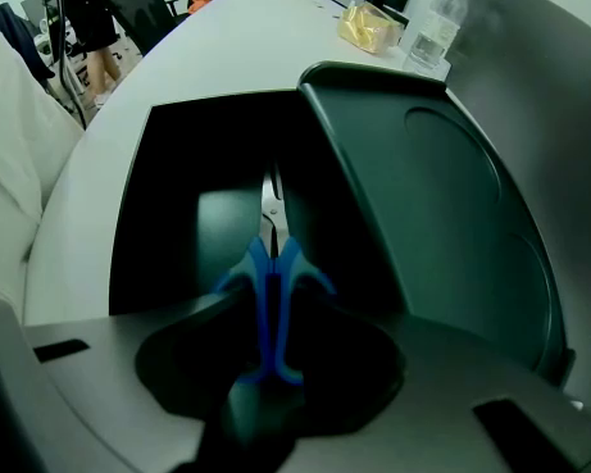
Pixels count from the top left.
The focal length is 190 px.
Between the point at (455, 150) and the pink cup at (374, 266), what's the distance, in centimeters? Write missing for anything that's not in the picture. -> missing
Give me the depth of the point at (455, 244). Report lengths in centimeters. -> 7.6
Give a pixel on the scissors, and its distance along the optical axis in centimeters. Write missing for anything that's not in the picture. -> (260, 269), 10.3cm
